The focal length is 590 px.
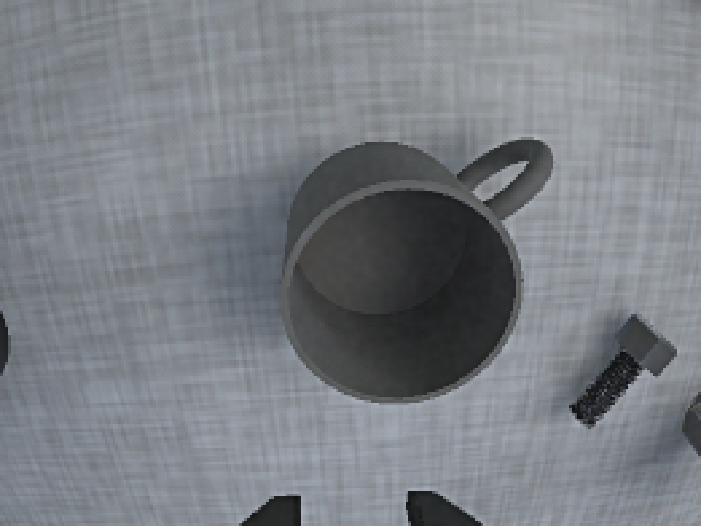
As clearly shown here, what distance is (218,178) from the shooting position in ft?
0.885

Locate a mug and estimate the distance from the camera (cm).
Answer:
(404,269), 28.8 cm

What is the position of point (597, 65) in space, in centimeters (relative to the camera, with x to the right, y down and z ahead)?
(12.0, -9.9, 26.0)

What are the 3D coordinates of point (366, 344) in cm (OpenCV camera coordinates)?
(0.7, 3.7, 26.4)

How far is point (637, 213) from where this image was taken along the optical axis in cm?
28.9

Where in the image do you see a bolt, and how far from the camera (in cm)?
(624, 369), 29.9 cm

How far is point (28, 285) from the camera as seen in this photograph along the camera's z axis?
0.281m

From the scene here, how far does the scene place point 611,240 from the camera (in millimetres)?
294

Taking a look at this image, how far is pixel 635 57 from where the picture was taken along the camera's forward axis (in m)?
0.259

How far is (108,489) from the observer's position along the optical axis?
13.17 inches

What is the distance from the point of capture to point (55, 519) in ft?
1.125

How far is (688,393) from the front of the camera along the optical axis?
1.103 feet
